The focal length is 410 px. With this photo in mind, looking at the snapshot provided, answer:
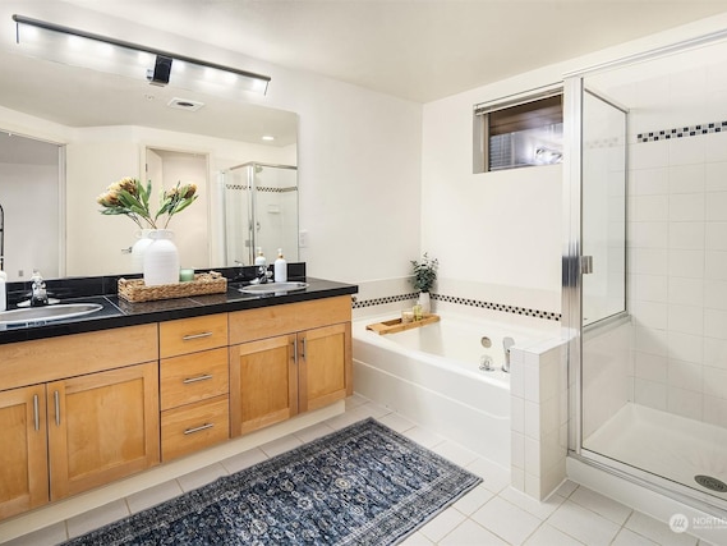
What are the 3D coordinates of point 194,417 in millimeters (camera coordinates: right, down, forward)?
(-772, 660, 1867)

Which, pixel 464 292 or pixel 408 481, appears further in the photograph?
pixel 464 292

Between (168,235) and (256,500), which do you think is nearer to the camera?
(256,500)

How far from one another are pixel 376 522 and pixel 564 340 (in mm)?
1173

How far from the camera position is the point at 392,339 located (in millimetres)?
3048

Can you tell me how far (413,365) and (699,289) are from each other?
5.28ft

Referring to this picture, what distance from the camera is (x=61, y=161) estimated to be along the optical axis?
200 cm

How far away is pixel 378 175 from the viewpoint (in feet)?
11.1

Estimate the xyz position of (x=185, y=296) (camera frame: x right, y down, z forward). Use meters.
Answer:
(-0.91, 0.12, 2.09)

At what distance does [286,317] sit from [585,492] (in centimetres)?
162

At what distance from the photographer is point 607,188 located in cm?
226

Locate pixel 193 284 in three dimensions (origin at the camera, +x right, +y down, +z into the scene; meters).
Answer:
(-0.88, 0.06, 2.12)

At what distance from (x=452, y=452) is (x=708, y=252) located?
67.5 inches

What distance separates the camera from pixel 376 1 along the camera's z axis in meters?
2.04

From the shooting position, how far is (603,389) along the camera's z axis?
7.26 ft

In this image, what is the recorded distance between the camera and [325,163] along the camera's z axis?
305 centimetres

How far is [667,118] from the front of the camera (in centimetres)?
233

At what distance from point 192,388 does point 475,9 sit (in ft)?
7.61

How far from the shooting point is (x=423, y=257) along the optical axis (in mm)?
3699

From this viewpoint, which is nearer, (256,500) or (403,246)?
(256,500)

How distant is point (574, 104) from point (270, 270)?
1980mm

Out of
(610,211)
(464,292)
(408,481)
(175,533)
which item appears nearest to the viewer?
(175,533)

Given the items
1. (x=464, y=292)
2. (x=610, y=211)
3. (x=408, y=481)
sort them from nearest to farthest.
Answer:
(x=408, y=481) < (x=610, y=211) < (x=464, y=292)
